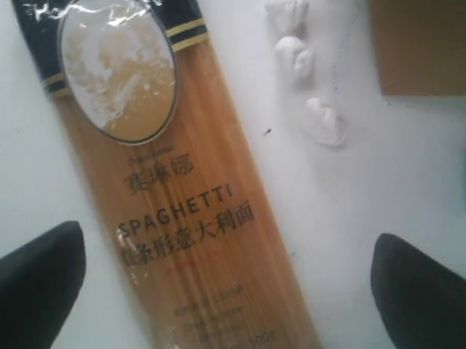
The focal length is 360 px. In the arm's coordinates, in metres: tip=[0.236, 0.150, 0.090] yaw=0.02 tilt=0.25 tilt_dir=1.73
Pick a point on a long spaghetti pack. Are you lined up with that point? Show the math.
Long spaghetti pack: pixel (189, 217)
Spot straight below the gripper: (233, 210)
Gap right in the image ≈ -0.021 m
Gap up in the image ≈ -0.004 m
Image right, in the arm's axes = (cos(yaw), sin(yaw)) = (cos(0.02), sin(0.02)) = (1.000, 0.020)
Image up, in the arm's axes = (-sin(yaw), cos(yaw)) = (-0.020, 1.000)
Move = gap right × image right + gap up × image up = -0.021 × (1.000, 0.020) + (-0.004) × (-0.020, 1.000) = (-0.021, -0.004) m
Target = tip + move = (0.236, 0.150) + (-0.021, -0.004) = (0.215, 0.146) m
Length of the move = √((-0.021)² + (-0.004)²) = 0.021 m
Lined up (within 0.02 m)? 0.021 ≥ 0.02, so no
